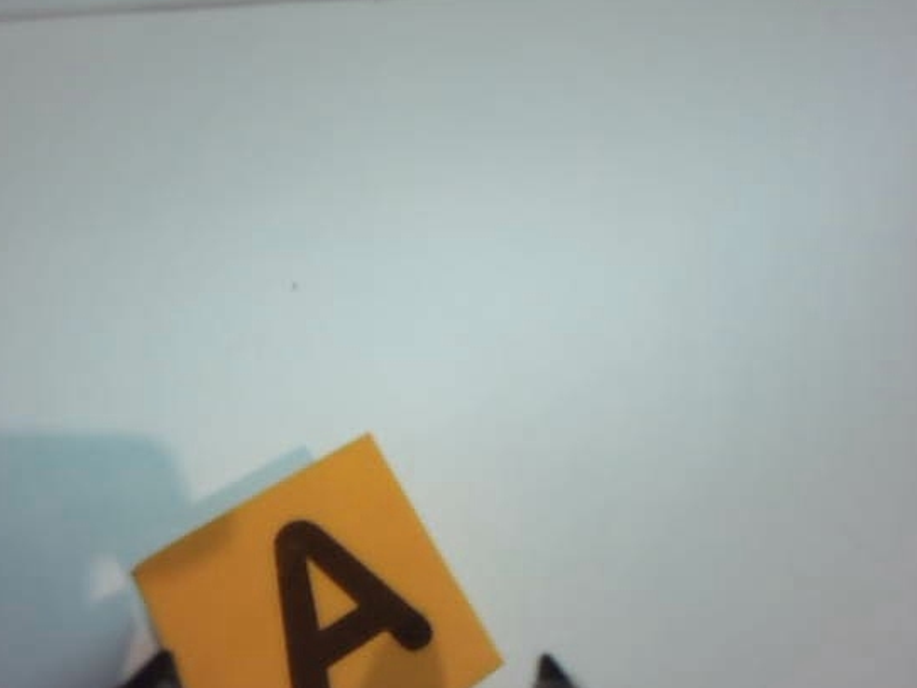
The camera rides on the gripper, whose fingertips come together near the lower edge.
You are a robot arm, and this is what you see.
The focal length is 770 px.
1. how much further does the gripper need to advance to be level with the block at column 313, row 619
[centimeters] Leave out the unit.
2.9
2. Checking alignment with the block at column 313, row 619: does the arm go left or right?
left
